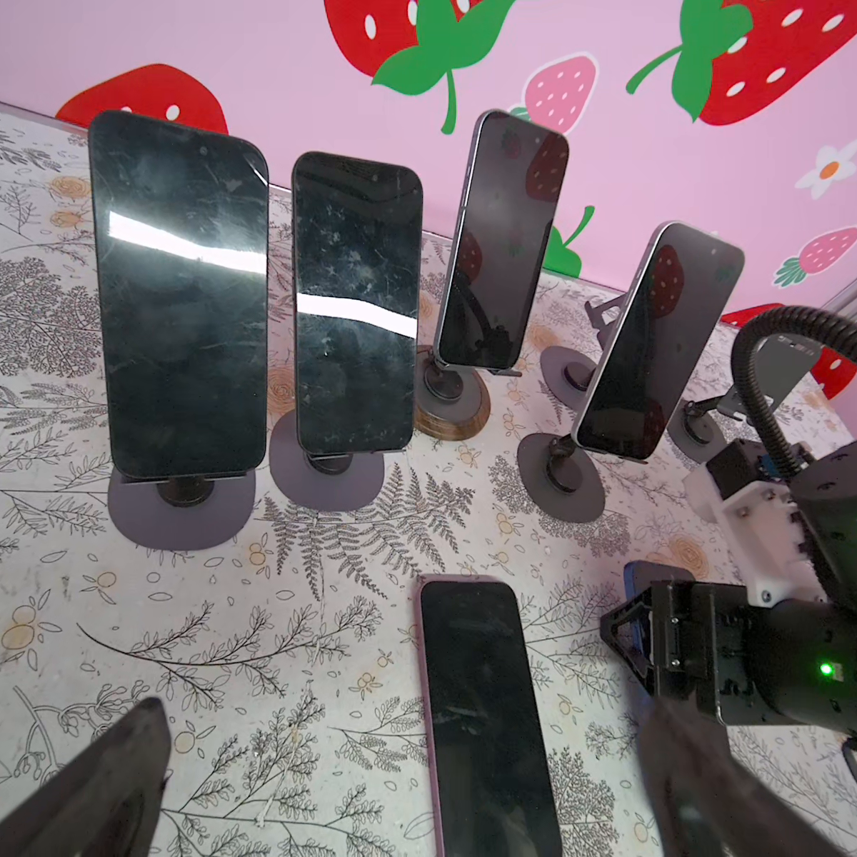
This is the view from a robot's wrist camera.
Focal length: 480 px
> From the viewpoint of someone looking back toward the camera, is the tilted phone at pixel (x=653, y=341) right of the slim phone at pixel (x=503, y=241)?
no
> From the camera's perspective, is 'to the left of the tilted phone at pixel (x=653, y=341)' a wrong description of where the slim phone at pixel (x=503, y=241) is?
no
